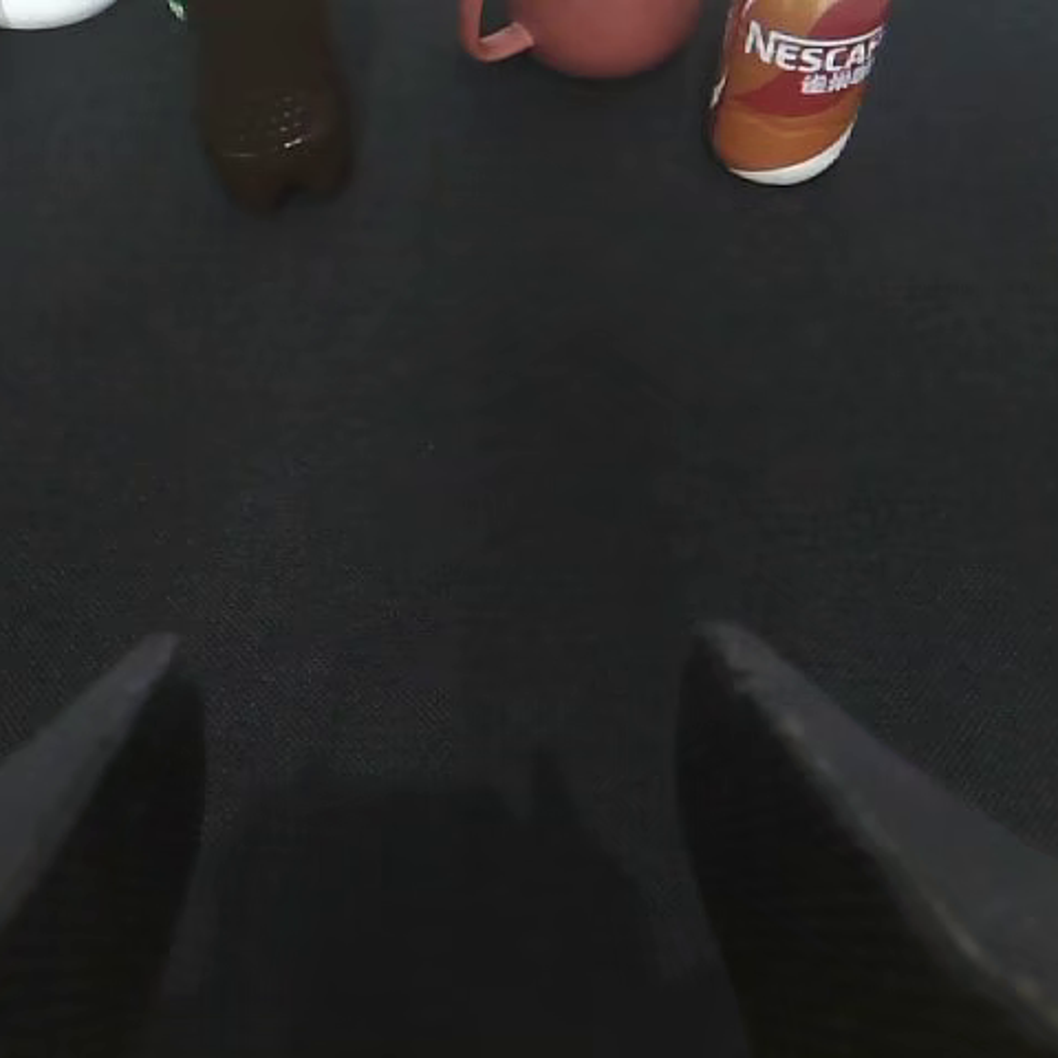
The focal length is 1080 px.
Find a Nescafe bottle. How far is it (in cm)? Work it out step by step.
Position in the image: (799, 84)
Edge pixels: (719, 70), (863, 100)
Span in the image = √((863 - 719)² + (100 - 70)²) = 147 px
Real span ≈ 5.1 cm
Depth = focal length × real span / span in the image = 1080 × 5.1 / 147 = 37.5 cm
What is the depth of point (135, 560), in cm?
31.1
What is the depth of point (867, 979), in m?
0.077
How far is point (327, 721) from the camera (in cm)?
28.2
